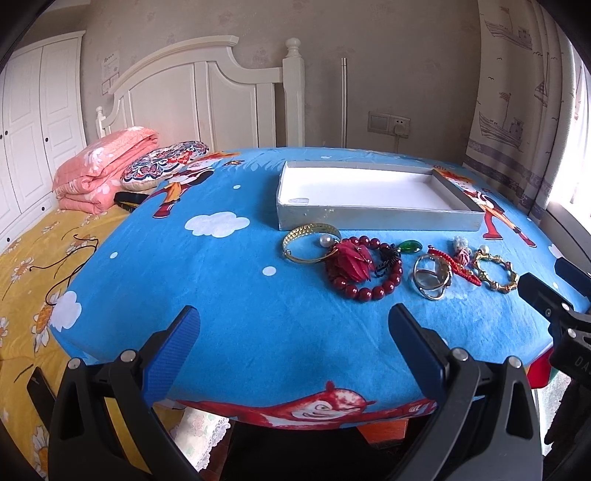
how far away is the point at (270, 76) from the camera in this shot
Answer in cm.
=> 74.8 cm.
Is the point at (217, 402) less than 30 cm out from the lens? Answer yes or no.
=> Yes.
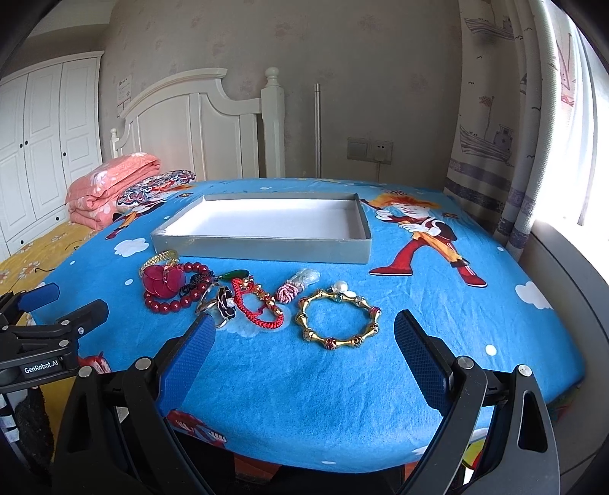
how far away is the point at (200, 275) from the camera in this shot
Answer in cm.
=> 23.3 cm.
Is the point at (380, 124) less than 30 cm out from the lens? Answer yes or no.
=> No.
